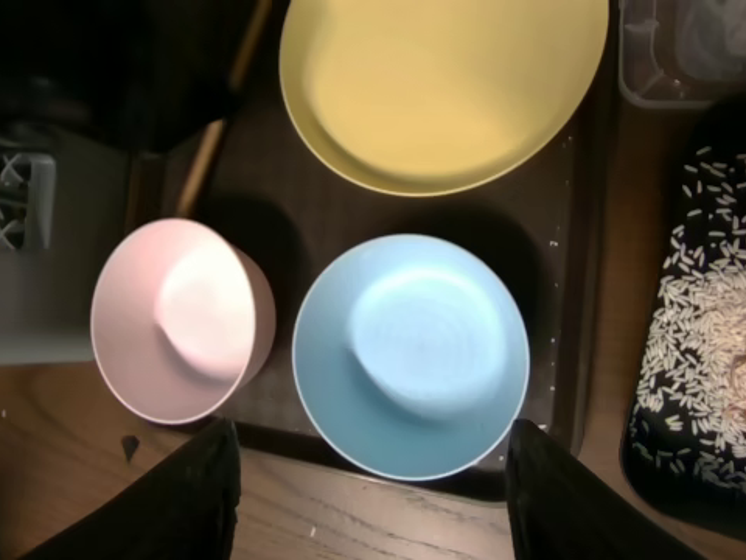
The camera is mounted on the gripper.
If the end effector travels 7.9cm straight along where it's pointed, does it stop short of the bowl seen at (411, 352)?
Yes
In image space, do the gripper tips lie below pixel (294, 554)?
No
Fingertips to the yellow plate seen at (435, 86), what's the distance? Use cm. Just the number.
25.4
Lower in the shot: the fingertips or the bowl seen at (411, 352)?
The fingertips
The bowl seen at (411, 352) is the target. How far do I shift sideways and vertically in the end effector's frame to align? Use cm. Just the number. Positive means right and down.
(2.4, 8.9)
